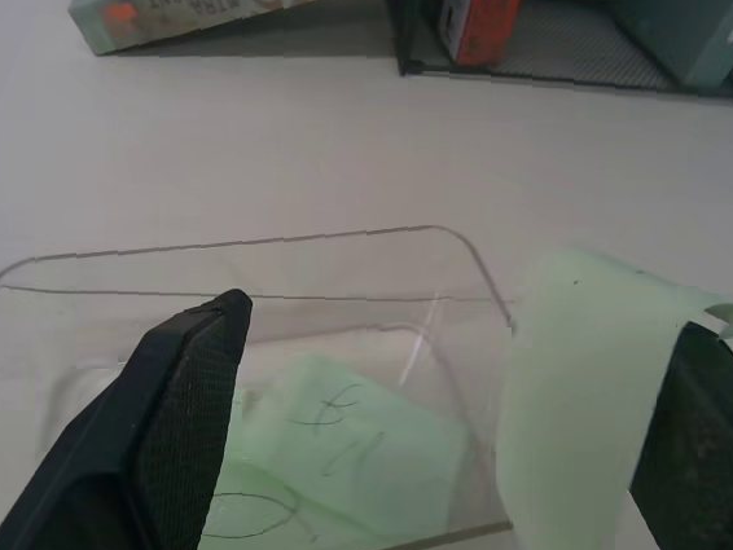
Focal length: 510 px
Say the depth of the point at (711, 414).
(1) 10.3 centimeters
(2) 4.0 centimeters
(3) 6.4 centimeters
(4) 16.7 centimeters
3
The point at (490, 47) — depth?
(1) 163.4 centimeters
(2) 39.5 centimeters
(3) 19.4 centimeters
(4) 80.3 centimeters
2
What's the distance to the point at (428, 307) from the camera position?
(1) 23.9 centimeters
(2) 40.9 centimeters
1
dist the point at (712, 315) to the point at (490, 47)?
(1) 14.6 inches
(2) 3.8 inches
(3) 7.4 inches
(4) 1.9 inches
1
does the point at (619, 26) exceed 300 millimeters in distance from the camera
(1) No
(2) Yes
2
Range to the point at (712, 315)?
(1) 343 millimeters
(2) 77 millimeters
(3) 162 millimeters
2
